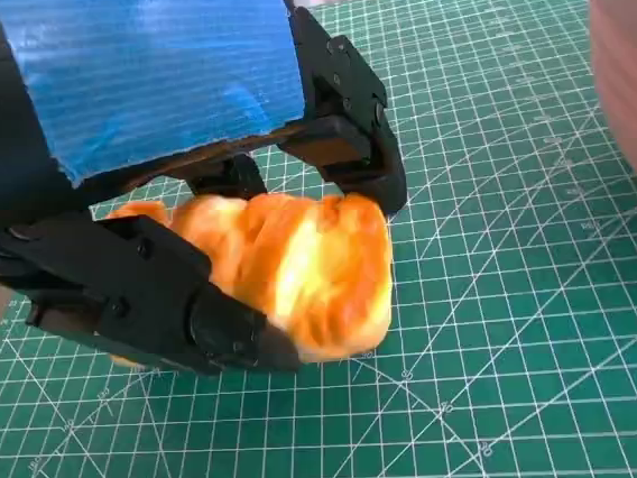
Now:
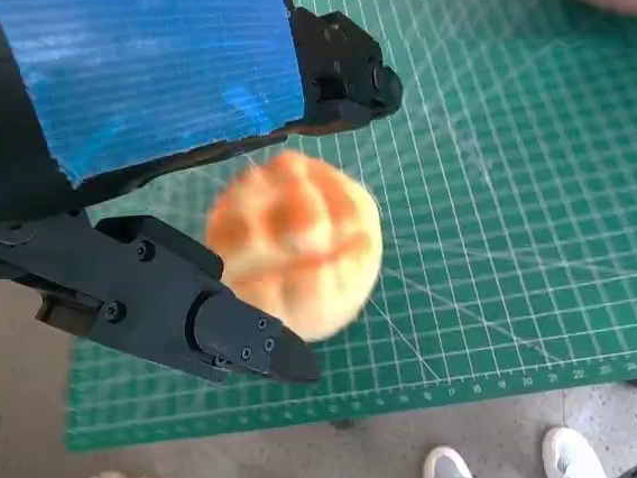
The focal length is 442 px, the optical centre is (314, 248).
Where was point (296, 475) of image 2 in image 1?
out of view
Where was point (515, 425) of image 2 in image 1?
out of view
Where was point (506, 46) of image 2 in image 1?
[587, 294]
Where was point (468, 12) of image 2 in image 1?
[524, 227]
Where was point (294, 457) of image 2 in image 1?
out of view
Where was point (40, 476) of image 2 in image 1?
out of view
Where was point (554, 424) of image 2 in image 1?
out of view
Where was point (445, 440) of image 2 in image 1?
out of view
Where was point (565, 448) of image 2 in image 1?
out of view
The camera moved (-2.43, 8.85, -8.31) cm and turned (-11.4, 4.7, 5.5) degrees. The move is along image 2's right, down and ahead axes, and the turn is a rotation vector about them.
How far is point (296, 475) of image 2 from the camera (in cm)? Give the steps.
Match in image 1: out of view, so can't triangulate
Estimated depth ~ 80.0 cm
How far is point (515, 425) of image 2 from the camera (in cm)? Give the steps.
Match in image 1: out of view, so can't triangulate
Estimated depth ~ 78.8 cm
